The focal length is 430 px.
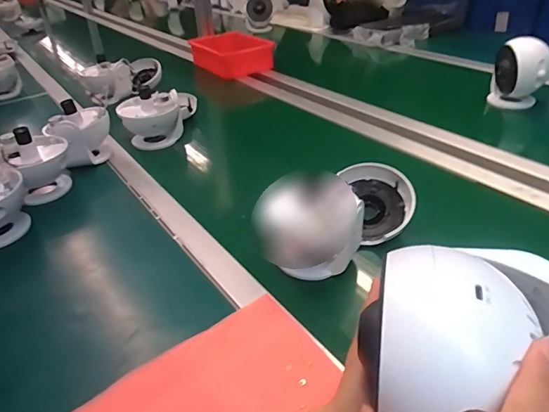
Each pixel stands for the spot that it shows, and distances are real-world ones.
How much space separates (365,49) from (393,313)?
139.2 centimetres

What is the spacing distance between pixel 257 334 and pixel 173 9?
2.484 metres

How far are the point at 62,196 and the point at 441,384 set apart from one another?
0.691 meters

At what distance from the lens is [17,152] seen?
0.685 metres

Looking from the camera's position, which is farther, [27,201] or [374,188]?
[27,201]

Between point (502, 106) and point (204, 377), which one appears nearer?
point (204, 377)

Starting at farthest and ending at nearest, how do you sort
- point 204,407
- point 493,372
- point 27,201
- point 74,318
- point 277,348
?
point 27,201 → point 74,318 → point 277,348 → point 204,407 → point 493,372

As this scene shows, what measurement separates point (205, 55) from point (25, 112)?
561 mm

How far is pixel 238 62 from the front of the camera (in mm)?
1264

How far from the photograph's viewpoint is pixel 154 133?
0.867 meters

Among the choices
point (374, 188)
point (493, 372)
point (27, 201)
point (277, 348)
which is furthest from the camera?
point (27, 201)

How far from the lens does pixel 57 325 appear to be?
1.557 ft

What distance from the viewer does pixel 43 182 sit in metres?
0.713

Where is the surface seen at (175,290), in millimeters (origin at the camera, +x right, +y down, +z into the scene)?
(-148, 125, 635)

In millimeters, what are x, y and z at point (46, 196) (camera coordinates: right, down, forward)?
(-387, -16, 721)

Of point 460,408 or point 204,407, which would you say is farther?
point 204,407

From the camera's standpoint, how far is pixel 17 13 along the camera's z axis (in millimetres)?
2361

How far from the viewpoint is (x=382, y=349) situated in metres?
0.222

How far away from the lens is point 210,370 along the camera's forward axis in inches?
16.31

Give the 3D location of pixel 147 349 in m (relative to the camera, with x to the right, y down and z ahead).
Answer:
(-0.132, 0.149, 0.443)

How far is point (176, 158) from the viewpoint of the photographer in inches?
35.62

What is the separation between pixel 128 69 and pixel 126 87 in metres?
0.093

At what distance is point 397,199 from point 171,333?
35.3 centimetres
